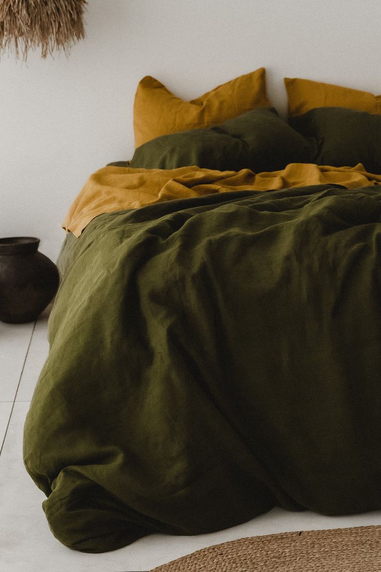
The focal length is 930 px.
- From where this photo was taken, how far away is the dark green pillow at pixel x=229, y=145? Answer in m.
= 3.555
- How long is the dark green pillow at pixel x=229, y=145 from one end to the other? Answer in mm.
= 672
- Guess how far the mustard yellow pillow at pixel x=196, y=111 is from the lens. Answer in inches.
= 154.5
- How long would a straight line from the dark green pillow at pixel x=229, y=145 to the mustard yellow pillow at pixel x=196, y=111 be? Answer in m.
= 0.438
